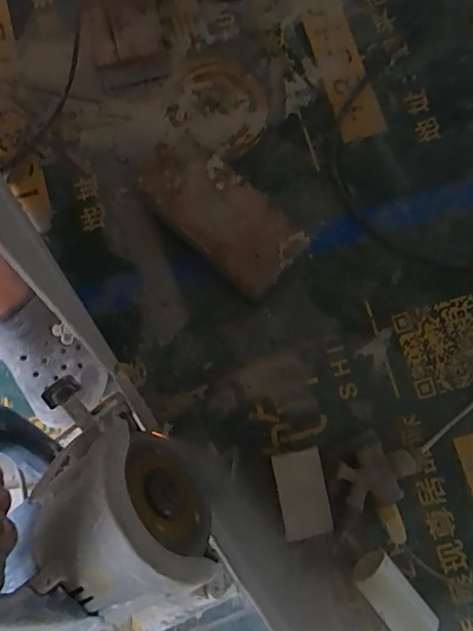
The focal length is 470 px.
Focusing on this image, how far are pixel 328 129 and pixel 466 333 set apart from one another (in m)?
0.343

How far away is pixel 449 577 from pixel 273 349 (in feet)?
1.117

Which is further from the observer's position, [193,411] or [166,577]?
[193,411]

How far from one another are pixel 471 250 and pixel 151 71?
517 mm

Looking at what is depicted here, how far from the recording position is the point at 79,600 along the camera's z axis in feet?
0.950

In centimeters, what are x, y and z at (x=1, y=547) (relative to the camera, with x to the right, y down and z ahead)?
(-13.8, 13.7, 27.5)

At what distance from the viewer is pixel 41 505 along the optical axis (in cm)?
31.8

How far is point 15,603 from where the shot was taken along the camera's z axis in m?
0.262

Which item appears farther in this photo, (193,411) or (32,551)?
(193,411)

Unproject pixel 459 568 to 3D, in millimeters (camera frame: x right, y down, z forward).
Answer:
(266, 302, 558)

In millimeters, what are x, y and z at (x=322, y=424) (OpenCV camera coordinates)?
(110, 139, 595)

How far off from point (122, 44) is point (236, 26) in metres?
0.176

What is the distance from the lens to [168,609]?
360 mm

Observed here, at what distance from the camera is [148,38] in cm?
65.7

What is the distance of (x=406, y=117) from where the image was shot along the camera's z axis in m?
0.673

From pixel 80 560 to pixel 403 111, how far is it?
0.678 meters

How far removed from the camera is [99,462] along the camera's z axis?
30.1cm

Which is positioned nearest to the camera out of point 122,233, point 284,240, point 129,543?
point 129,543

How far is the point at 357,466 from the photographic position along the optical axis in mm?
561

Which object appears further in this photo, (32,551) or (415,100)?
(415,100)

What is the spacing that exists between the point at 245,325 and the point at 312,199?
7.89 inches

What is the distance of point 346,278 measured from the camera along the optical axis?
630mm

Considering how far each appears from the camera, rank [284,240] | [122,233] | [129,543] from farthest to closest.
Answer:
[122,233], [284,240], [129,543]
